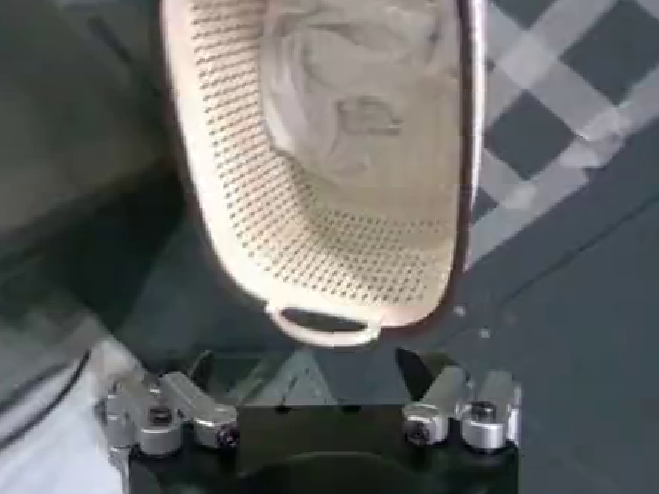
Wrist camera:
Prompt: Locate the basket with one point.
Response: (242, 193)

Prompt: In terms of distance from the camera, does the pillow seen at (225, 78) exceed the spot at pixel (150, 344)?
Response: pillow not found

